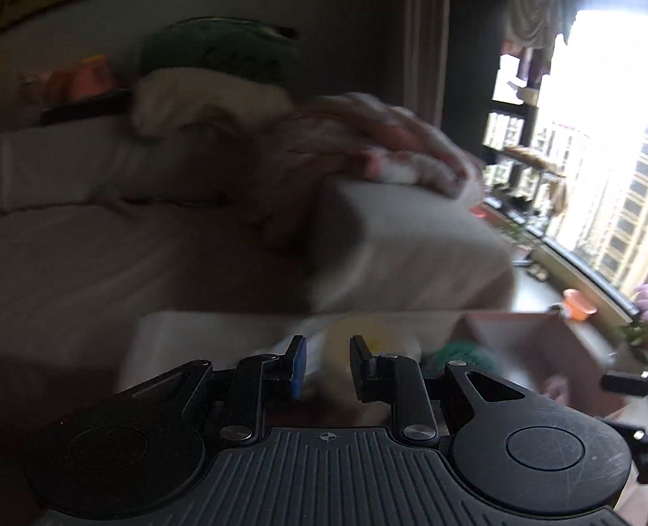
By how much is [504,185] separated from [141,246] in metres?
2.338

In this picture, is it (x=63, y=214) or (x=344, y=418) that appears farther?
(x=63, y=214)

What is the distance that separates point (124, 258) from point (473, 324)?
2.041 ft

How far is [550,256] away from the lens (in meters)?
1.829

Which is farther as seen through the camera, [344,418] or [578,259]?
[578,259]

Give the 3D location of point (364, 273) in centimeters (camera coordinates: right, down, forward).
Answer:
(4.7, 1.3, 36.2)

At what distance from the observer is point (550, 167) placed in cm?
158.9

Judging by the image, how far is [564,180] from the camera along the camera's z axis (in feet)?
5.411

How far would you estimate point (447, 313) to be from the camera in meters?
0.433

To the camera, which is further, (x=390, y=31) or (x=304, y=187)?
(x=390, y=31)

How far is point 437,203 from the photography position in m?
0.471

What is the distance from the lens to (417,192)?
495mm

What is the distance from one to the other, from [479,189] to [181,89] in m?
0.763

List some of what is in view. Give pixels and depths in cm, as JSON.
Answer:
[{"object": "blurred yellow-topped jar", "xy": [388, 343], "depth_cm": 22.3}]

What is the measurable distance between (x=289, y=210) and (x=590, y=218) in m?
2.214

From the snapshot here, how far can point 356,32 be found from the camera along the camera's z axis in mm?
884

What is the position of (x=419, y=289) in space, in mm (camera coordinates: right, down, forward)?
(126, 36, 397)

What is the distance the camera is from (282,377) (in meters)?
0.092
